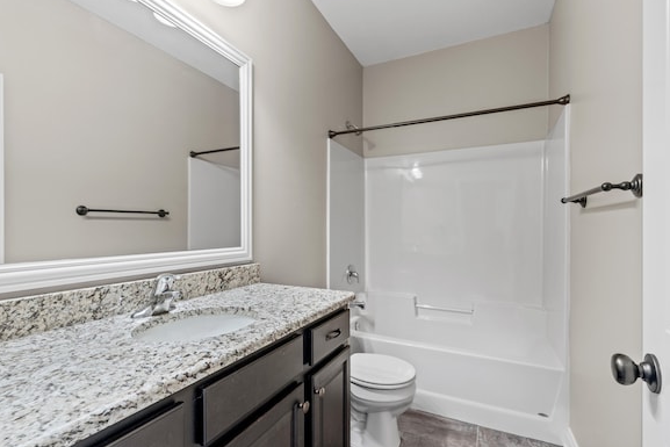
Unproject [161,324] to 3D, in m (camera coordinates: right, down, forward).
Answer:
(-0.53, 0.31, 0.96)

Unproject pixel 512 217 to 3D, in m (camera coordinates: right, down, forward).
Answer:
(1.37, -0.04, 2.46)

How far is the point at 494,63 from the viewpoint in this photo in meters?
2.51

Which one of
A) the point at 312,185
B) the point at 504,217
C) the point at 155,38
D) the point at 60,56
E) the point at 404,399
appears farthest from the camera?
the point at 504,217

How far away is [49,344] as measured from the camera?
0.71m

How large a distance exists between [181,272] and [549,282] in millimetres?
2288

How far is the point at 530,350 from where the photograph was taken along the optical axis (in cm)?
226

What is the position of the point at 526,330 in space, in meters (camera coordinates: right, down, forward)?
(1.40, 0.78, 2.33)

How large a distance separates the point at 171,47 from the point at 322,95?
46.2 inches

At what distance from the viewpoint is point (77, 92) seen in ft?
2.98

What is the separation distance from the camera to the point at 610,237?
116 cm

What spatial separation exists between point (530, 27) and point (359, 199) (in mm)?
1816

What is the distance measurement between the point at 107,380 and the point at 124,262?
1.77ft

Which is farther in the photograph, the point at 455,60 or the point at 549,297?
the point at 455,60

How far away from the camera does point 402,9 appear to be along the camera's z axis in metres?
2.16

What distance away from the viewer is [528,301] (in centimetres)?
239

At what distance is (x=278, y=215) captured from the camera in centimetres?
172

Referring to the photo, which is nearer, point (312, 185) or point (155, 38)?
point (155, 38)

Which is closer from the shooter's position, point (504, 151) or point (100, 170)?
point (100, 170)

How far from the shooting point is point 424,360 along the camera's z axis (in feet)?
6.67

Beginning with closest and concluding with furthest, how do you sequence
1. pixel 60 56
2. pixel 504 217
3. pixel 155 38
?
pixel 60 56 < pixel 155 38 < pixel 504 217

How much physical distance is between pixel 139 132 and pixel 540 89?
2670mm

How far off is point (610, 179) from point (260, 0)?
175 centimetres
